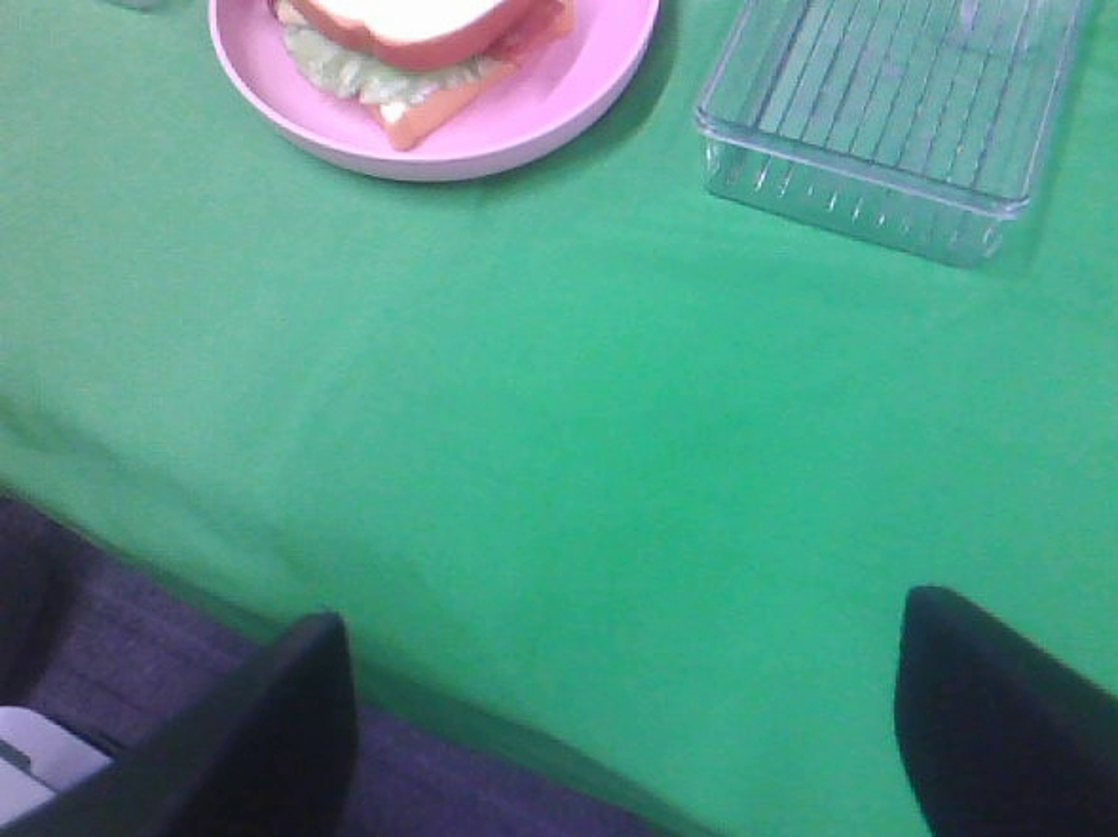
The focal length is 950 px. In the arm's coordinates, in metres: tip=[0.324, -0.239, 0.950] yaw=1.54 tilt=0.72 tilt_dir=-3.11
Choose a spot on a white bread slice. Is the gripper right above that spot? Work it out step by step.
White bread slice: at (407, 33)
Going straight down, the gripper lands at: (628, 730)
Offset right in the picture ≈ -0.090 m
Offset up in the picture ≈ 0.277 m
Picture right, in the arm's axes = (cos(yaw), sin(yaw)) = (cos(1.54), sin(1.54)) = (0.031, 1.000)
Picture up, in the arm's axes = (-sin(yaw), cos(yaw)) = (-1.000, 0.031)
Move = offset right · picture right + offset up · picture up = -0.090 · (0.031, 1.000) + 0.277 · (-1.000, 0.031) = (-0.280, -0.081) m
Target = tip + move = (0.324, -0.239) + (-0.280, -0.081) = (0.044, -0.320) m
Distance to move = √((-0.280)² + (-0.081)²) = 0.291 m
Lined up (within 0.02 m)? 0.291 ≥ 0.02, so no
